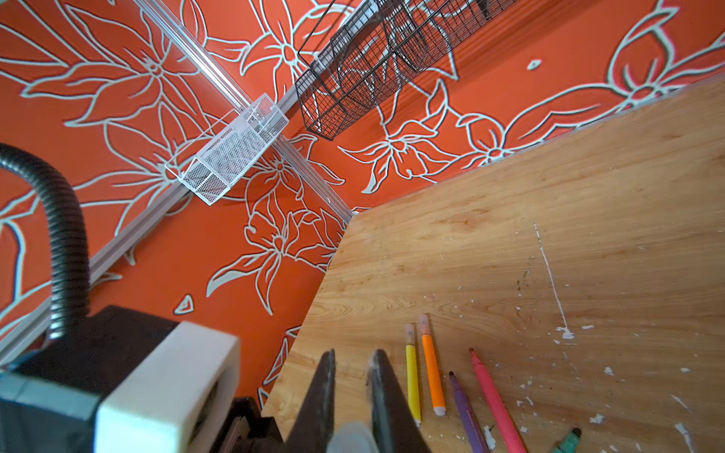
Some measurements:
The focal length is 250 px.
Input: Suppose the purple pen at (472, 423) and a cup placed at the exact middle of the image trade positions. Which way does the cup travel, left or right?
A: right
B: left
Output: A: right
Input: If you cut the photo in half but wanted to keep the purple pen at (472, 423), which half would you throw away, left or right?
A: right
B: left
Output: B: left
